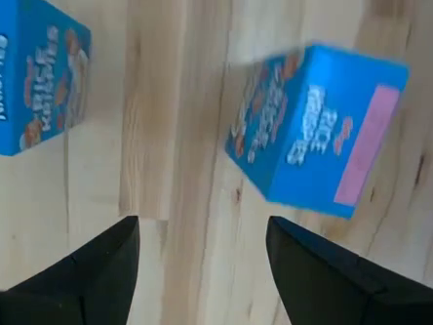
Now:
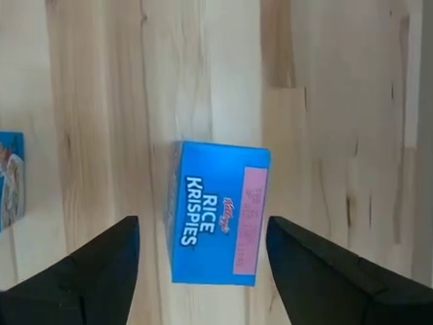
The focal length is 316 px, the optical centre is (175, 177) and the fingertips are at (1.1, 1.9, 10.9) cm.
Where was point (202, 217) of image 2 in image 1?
[315, 135]
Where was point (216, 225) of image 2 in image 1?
[328, 147]
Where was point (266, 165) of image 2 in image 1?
[400, 87]
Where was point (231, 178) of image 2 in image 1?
[358, 96]
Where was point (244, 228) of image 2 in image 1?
[357, 154]
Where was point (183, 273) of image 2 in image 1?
[281, 192]
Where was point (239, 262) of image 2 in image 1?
[342, 190]
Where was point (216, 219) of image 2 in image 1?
[331, 139]
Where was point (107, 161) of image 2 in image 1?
[177, 74]
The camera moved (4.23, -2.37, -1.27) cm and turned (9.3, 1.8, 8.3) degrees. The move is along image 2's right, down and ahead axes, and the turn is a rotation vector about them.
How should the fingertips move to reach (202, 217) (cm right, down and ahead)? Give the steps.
Match in image 1: (315, 135)
Lens distortion: small
Without the rotation = (315, 135) rotated by (-9.3, -1.8, -8.3) degrees = (298, 168)
Parallax in x = 298 − 202 = 96 px
Pixels from centre = 298 − 175 = 123 px
Depth = (focal length × move right − pixels from centre × move ahead) / parallax = (316 × 4.23 − 123 × (-1.27)) / 96 = (1336.68 − (-156.21)) / 96 = 1492.89 / 96 = 15.6 cm
Right of the camera = (x − centre x) × depth / focal length = (202 − 175) × 15.6 / 316 = 1.3 cm
Down from the camera = (y − centre y) × depth / focal length = (217 − 177) × 15.6 / 316 = 2.0 cm
Offset = (right, down, depth) − fingertips = (1.3, 2.0, 15.6) − (1.1, 1.9, 10.9) = (0.2, 0.1, 4.7) cm
Between the fingers? no
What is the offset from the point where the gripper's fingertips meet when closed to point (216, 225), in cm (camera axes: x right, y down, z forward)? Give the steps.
Match in image 1: (328, 147)
Lens distortion: small
Without the rotation = (328, 147) rotated by (-9.3, -1.8, -8.3) degrees = (313, 178)
Parallax in x = 313 − 216 = 97 px
Pixels from centre = 313 − 175 = 138 px
Depth = (focal length × move right − pixels from centre × move ahead) / parallax = (316 × 4.23 − 138 × (-1.27)) / 97 = (1336.68 − (-175.26)) / 97 = 1511.94 / 97 = 15.6 cm
Right of the camera = (x − centre x) × depth / focal length = (216 − 175) × 15.6 / 316 = 2.0 cm
Down from the camera = (y − centre y) × depth / focal length = (225 − 177) × 15.6 / 316 = 2.4 cm
Offset = (right, down, depth) − fingertips = (2.0, 2.4, 15.6) − (1.1, 1.9, 10.9) = (0.9, 0.5, 4.7) cm
Between the fingers? no
